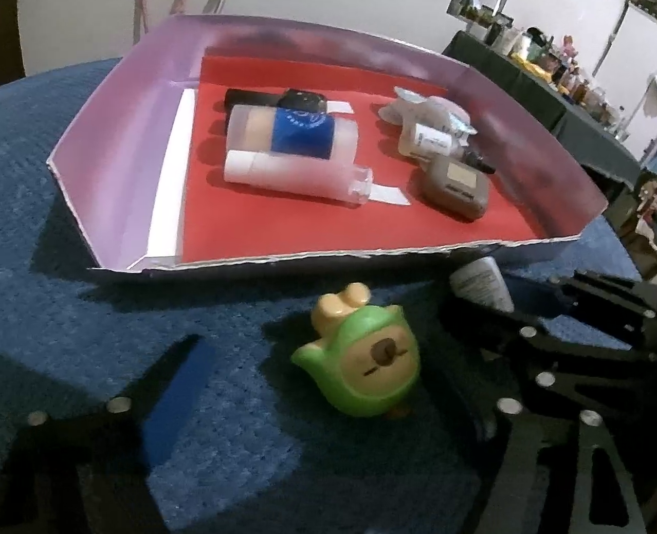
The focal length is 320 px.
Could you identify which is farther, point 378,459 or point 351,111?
point 351,111

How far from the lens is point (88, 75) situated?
22.0cm

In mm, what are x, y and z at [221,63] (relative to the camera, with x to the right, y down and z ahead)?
(-90, -173, 219)

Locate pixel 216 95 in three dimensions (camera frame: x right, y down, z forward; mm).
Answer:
(-92, -143, 224)

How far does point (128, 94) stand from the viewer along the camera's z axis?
0.130m

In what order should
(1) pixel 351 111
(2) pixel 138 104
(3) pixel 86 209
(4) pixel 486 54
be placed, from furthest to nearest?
(4) pixel 486 54
(1) pixel 351 111
(2) pixel 138 104
(3) pixel 86 209

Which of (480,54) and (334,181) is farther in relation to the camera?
(480,54)

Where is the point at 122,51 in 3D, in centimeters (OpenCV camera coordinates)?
(-76.2, -80.3, 78.7)

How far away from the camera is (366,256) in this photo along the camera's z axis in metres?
0.114

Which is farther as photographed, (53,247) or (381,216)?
(381,216)

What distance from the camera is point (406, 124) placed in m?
0.243

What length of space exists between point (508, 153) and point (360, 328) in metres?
0.256

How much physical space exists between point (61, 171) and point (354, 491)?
0.151 m

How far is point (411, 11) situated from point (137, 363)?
1435 mm

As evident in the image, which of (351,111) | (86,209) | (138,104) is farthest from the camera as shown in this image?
(351,111)

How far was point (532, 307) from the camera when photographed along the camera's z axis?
5.75 inches

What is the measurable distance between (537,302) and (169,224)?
19.6cm

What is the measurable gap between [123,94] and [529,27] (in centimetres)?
179.2

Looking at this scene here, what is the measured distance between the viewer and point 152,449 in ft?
0.198

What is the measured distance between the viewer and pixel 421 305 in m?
0.155

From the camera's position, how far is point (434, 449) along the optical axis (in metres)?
0.114

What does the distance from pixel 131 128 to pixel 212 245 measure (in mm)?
98

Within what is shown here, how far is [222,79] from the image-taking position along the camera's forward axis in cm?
23.0
